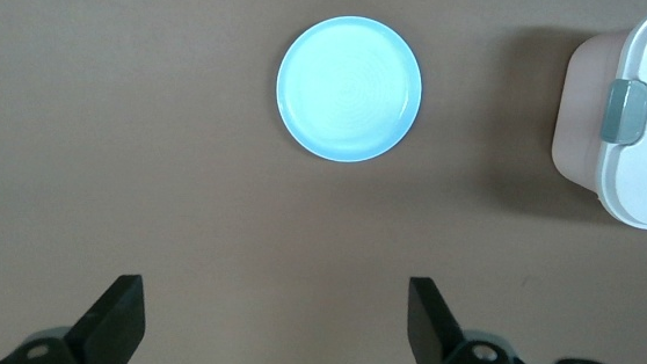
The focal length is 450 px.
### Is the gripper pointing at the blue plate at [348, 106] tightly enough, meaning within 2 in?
no

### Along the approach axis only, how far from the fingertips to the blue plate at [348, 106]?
approximately 43.5 cm

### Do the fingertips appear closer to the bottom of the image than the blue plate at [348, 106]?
yes

